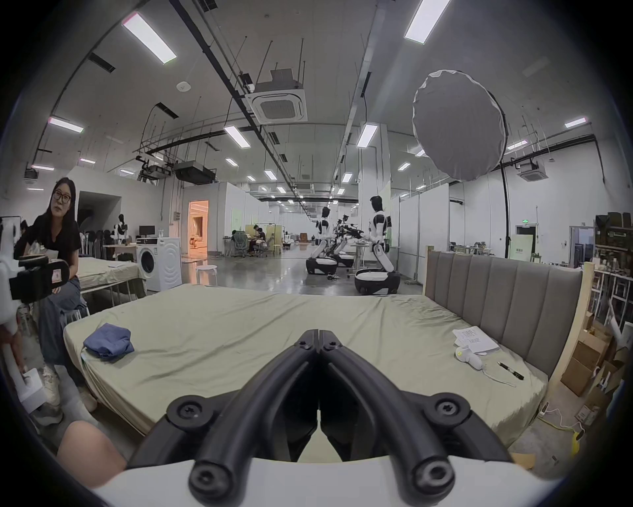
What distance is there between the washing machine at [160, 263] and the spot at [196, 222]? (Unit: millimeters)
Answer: 6043
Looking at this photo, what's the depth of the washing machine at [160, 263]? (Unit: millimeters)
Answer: 2226
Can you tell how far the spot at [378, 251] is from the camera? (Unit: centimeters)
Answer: 286.7
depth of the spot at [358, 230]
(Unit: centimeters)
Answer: 270.9
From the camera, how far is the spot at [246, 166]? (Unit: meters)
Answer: 8.054
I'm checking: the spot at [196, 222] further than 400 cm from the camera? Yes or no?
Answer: Yes
